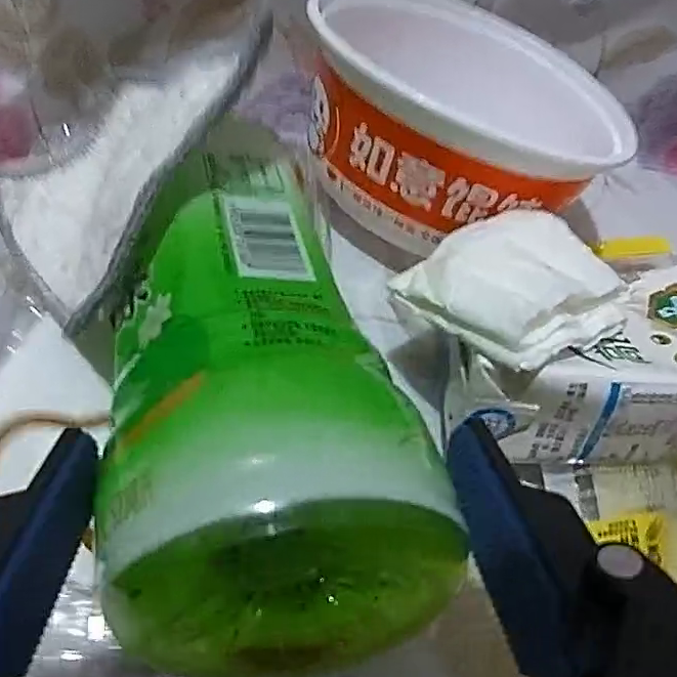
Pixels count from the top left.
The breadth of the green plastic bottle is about 0.054 metres.
